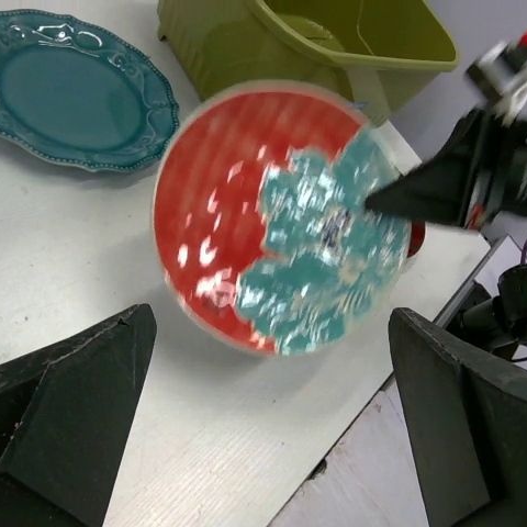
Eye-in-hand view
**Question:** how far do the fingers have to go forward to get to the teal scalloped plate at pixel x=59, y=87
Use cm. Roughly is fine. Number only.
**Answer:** 33

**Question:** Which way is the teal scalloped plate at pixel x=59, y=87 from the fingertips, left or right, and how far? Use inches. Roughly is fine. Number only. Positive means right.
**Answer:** -9

